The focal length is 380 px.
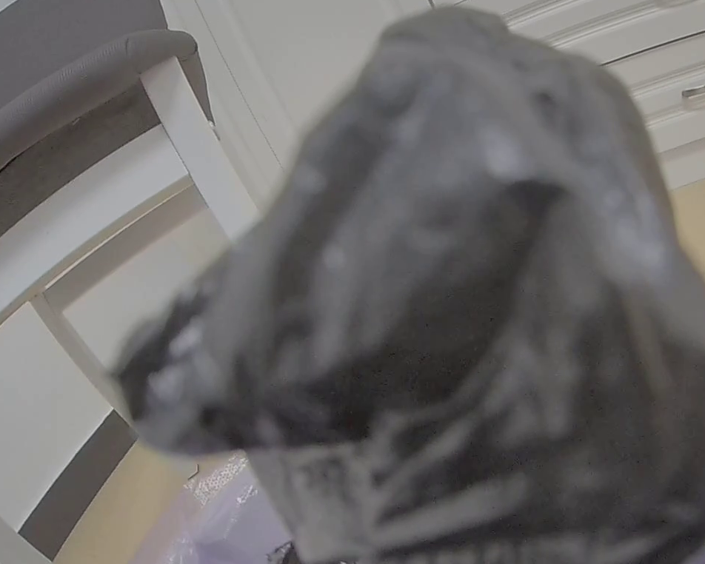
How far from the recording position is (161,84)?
217mm

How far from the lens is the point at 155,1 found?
489mm

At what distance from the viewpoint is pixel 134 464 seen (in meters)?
0.824

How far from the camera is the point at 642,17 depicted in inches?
15.82

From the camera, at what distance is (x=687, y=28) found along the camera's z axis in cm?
37.5

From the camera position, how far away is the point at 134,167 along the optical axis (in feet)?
0.739

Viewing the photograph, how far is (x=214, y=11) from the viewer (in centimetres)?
65.9

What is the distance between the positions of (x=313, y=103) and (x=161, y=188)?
21.07 inches

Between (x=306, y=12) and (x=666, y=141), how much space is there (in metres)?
0.681

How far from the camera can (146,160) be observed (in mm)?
227

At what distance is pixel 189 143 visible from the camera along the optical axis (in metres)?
0.230

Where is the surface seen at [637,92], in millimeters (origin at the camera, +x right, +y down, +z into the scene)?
(450, -319, 466)

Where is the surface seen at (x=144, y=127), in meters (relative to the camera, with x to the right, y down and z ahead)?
(-0.134, -0.092, 0.225)

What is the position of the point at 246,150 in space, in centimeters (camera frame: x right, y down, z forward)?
(-22.7, -26.6, 79.0)

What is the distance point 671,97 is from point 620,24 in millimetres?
153
